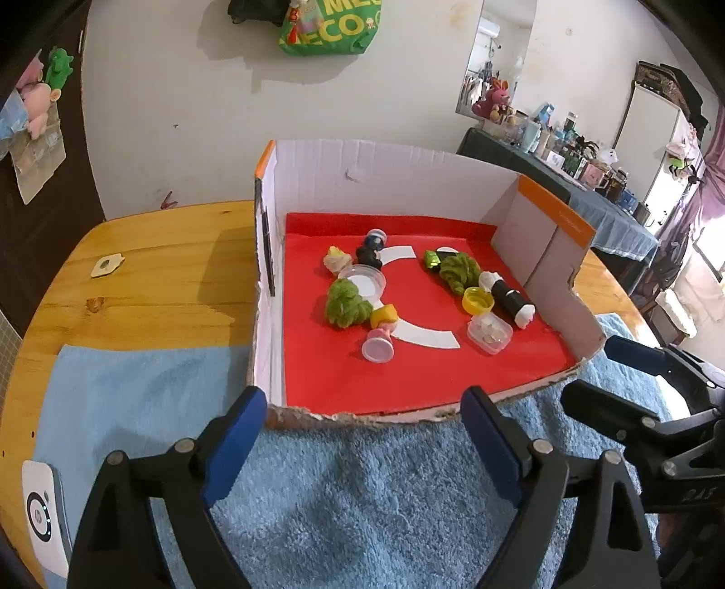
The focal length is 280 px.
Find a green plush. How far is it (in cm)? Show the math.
Location: (345, 307)
Opposite edges: (329, 288), (359, 323)
Size in the image = √((359 − 329)² + (323 − 288)²) = 46 px
Real size ≈ 3.4 cm
Depth = focal length × real size ÷ size in the image = 280 × 3.4 ÷ 46 = 20.7 cm
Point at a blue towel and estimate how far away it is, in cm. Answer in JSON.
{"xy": [398, 506], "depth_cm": 13.4}
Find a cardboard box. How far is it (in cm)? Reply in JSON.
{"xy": [542, 240], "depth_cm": 24.9}
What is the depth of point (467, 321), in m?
0.237
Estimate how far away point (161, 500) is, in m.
0.107
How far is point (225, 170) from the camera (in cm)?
99.4
